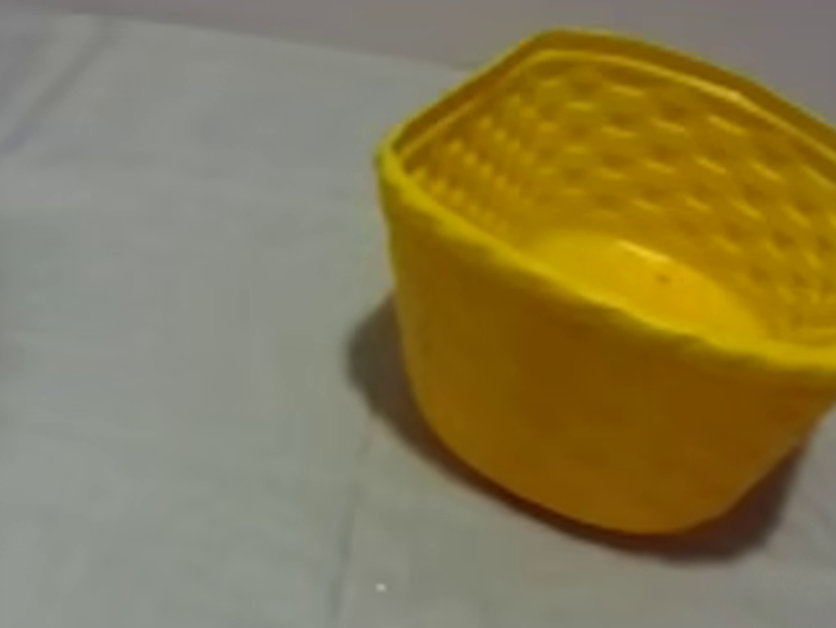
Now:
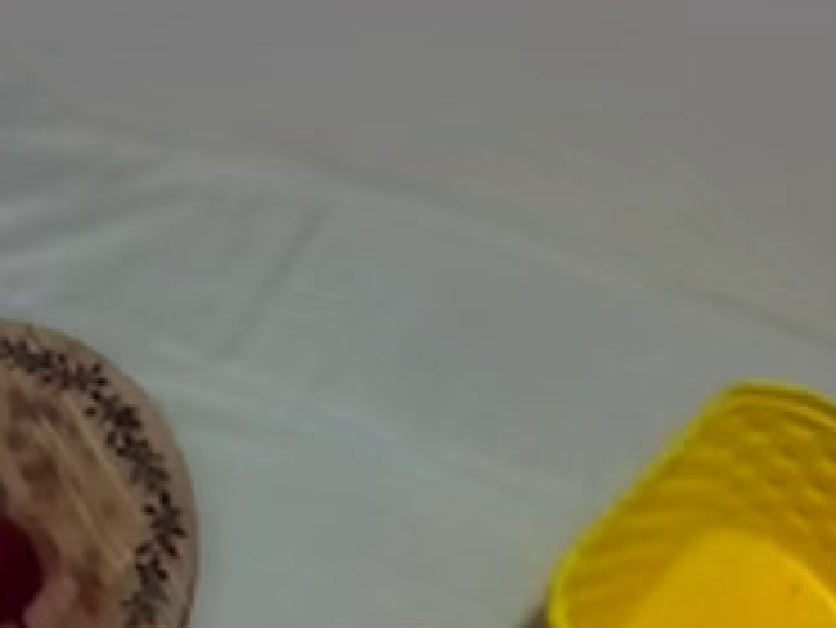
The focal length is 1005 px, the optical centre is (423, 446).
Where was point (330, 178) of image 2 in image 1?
[104, 24]
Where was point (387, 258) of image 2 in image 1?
[167, 69]
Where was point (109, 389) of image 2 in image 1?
out of view
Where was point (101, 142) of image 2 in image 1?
out of view
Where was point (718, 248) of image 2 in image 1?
[506, 21]
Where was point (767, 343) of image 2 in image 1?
hidden
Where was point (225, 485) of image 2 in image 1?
[7, 243]
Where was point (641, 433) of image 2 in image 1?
hidden
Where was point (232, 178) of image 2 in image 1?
[5, 34]
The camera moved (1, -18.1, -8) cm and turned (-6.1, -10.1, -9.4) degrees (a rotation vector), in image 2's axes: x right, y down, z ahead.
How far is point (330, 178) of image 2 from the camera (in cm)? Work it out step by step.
Same point in image 1: (104, 24)
Lens distortion: too large to triangulate
Depth by eye: about 66.4 cm
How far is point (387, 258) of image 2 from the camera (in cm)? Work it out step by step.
Same point in image 1: (167, 69)
Lens distortion: too large to triangulate
Depth by eye: about 62.4 cm
